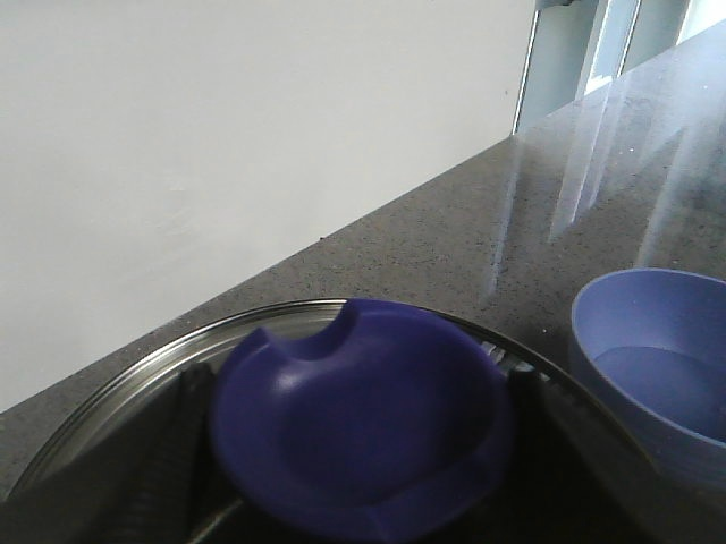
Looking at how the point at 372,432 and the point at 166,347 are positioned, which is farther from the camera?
the point at 166,347

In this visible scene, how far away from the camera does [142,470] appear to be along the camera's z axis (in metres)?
0.086

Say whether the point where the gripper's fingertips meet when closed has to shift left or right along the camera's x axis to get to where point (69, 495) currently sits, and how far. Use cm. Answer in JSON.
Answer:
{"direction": "left", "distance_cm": 3.4}

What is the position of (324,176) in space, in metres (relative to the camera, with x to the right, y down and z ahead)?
(-0.033, -0.063, 0.480)

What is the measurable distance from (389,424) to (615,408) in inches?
8.81

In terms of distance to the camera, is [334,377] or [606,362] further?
[606,362]

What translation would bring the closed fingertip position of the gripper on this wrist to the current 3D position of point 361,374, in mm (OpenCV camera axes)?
(0, -6, 5)

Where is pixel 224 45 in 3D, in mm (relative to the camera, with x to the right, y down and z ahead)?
(-88, -129, 356)

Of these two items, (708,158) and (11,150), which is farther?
(708,158)

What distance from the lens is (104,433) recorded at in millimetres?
82

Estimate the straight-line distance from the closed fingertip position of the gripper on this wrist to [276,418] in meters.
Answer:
0.018

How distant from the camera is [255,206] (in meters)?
0.433

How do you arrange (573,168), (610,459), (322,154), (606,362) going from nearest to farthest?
(610,459) < (606,362) < (322,154) < (573,168)

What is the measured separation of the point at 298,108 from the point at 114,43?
0.148m

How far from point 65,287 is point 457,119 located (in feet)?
1.388

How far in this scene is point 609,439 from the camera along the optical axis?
8.9cm

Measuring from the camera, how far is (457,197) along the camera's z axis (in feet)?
1.895

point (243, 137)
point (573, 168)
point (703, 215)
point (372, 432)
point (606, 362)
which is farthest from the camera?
point (573, 168)

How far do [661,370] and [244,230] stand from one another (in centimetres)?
31.0

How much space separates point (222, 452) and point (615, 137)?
0.742 metres

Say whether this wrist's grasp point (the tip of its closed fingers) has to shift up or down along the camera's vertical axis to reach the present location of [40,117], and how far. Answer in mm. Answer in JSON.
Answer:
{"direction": "up", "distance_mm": 101}

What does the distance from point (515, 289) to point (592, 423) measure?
37.2cm

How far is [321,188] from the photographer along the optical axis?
0.485 m

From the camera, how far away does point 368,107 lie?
1.596 feet

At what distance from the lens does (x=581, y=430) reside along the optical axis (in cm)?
9.0

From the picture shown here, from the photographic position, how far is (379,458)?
11.0 cm

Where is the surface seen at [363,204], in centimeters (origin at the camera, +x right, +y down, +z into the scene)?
(0.0, -4.4, 54.0)
